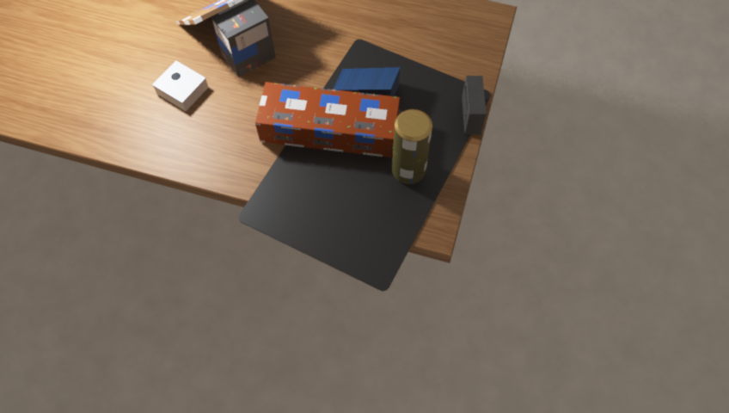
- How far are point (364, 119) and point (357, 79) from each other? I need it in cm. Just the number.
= 11.2
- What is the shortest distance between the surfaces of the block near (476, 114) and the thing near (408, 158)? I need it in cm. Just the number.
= 8.7
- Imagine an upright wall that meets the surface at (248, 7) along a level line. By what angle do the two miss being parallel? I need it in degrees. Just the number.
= 90
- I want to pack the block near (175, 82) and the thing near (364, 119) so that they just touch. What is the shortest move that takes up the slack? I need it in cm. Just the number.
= 11.0
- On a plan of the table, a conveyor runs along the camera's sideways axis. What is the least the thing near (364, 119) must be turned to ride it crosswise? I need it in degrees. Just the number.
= 81
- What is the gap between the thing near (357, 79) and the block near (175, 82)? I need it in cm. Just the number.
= 21.0
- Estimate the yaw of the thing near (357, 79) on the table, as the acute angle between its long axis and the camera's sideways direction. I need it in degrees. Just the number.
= 20
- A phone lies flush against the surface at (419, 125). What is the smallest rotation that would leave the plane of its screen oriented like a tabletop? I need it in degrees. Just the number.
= 0
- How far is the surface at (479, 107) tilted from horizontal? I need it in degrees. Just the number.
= 0
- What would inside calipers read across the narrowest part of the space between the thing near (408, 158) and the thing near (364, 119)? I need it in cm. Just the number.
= 0.7
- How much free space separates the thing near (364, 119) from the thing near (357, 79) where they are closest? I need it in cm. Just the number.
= 1.8
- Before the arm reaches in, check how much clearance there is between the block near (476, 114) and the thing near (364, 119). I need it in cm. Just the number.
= 10.6
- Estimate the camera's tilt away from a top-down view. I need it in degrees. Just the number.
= 27
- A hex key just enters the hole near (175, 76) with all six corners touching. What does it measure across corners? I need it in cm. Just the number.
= 1.6
